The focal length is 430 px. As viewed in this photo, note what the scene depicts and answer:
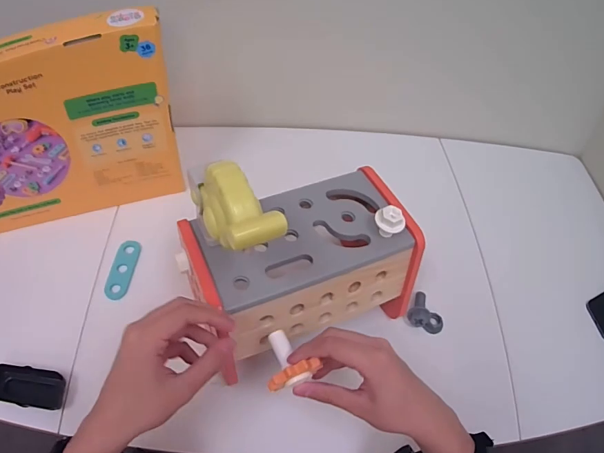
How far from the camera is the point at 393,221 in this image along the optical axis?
440 millimetres

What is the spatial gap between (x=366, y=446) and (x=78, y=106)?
597 mm

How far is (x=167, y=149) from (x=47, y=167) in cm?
19.0

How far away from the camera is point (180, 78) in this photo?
66.9 centimetres

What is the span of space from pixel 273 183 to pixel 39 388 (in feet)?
1.646

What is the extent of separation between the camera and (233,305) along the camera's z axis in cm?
39.8

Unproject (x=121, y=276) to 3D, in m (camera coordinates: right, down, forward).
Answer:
(-0.262, 0.073, 0.580)

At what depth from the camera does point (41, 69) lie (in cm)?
44.7

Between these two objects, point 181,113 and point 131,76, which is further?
point 181,113

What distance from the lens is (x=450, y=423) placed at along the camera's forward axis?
34.8cm

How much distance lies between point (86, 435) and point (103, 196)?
444mm

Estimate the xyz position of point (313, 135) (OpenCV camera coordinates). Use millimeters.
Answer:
(26, -187, 871)

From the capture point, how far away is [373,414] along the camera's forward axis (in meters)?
0.347

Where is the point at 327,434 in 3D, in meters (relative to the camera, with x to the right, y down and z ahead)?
(0.039, 0.259, 0.489)

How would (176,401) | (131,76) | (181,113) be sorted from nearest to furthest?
(176,401) < (131,76) < (181,113)

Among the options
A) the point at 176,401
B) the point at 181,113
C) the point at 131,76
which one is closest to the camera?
the point at 176,401

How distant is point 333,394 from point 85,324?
37.1 centimetres

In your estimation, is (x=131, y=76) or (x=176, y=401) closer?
(x=176, y=401)

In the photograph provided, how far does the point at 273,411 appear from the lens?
1.603ft

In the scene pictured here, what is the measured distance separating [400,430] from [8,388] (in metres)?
0.472

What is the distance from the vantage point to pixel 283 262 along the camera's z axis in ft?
1.416

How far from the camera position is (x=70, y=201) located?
2.049 ft

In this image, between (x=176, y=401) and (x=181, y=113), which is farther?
(x=181, y=113)
